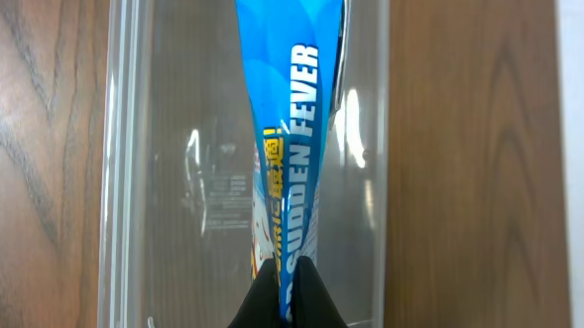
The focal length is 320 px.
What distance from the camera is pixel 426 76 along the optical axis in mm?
317

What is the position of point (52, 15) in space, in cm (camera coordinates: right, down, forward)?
(-15.1, -9.4, 19.9)

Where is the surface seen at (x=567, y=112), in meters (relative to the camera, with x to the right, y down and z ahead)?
(0.321, -0.060, 0.375)

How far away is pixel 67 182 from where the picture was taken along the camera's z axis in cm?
19.9

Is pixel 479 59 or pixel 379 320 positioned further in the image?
pixel 479 59

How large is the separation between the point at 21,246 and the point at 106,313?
66mm

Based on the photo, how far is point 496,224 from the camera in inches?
13.80

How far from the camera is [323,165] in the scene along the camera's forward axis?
0.271 meters

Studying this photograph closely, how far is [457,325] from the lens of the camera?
0.327 meters

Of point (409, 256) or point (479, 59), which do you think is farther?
point (479, 59)

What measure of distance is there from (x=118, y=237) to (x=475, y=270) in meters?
0.339

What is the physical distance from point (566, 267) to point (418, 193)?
250 mm

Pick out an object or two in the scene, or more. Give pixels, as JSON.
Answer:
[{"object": "blue packet", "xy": [291, 157]}]

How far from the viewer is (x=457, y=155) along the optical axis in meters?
0.331

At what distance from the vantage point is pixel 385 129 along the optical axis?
11.66 inches

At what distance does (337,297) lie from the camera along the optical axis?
10.77 inches

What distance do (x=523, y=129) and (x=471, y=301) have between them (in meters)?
0.203

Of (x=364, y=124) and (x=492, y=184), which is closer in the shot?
(x=364, y=124)
